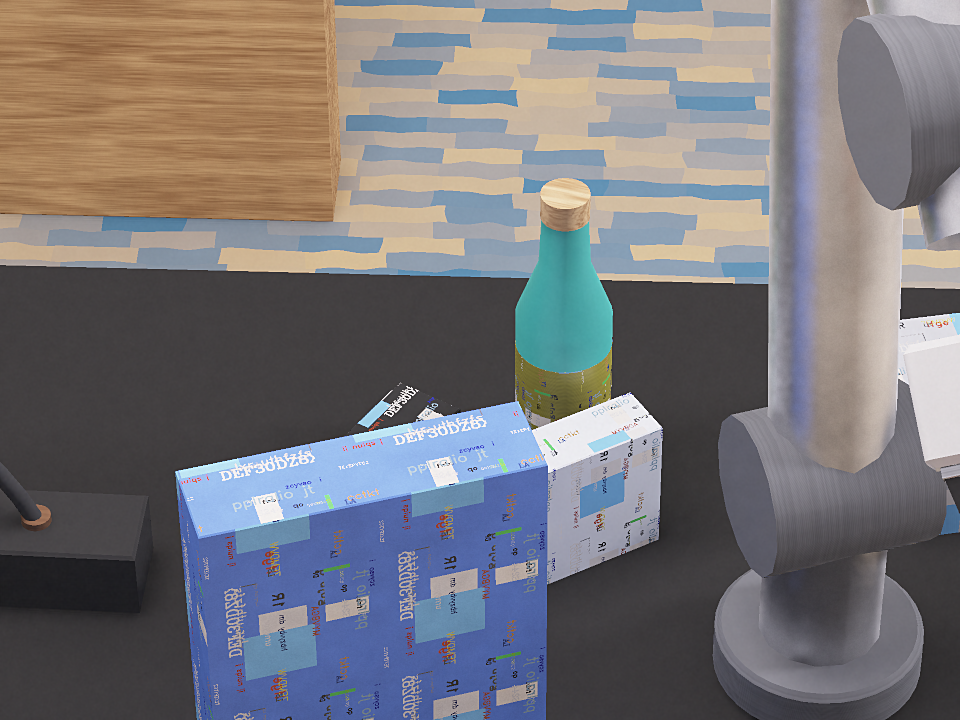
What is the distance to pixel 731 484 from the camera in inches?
80.04

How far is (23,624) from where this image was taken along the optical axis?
7.051 ft

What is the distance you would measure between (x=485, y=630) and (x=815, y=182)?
0.30m

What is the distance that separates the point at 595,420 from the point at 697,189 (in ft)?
4.60

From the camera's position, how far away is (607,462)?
2132 millimetres

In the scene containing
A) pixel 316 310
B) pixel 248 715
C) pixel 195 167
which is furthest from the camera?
pixel 195 167

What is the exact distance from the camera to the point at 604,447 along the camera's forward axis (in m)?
2.12

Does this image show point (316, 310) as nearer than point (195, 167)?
Yes

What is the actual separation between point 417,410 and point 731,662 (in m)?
0.29

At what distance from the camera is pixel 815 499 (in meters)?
1.97

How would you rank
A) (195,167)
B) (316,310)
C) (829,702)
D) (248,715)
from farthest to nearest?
(195,167)
(316,310)
(829,702)
(248,715)

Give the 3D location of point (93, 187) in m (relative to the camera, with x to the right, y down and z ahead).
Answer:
(-0.382, -0.171, 3.468)

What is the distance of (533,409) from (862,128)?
492 millimetres

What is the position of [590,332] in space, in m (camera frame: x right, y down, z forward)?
(0.067, -0.017, 2.135)

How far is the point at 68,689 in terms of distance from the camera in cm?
210.8

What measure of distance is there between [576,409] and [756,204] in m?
1.36

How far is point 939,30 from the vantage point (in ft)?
5.53

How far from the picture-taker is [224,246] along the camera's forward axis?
3459 mm

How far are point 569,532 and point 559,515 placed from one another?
19 millimetres

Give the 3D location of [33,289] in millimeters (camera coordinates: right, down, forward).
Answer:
(-305, -48, 2392)

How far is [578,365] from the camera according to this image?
2.15m

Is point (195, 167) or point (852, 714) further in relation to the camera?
point (195, 167)
